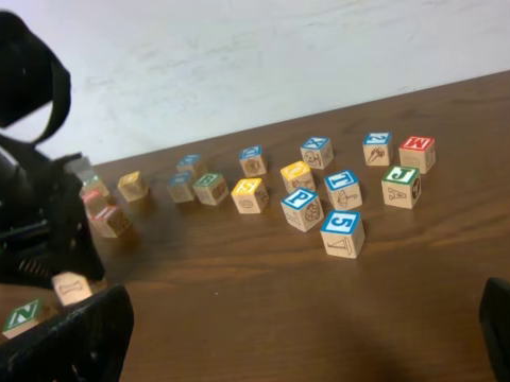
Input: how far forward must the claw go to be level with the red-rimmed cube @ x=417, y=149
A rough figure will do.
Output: 29 cm
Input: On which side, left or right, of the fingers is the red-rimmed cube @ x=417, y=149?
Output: Right
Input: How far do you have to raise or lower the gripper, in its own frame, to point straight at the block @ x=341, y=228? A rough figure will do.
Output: 9 cm down
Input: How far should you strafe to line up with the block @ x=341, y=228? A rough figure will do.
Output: 4 cm to the right
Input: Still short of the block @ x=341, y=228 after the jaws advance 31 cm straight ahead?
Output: No
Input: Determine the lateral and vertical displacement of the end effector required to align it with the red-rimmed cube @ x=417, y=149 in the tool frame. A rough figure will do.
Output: 13 cm to the right, 5 cm down
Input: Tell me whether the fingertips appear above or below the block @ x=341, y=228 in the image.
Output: Below
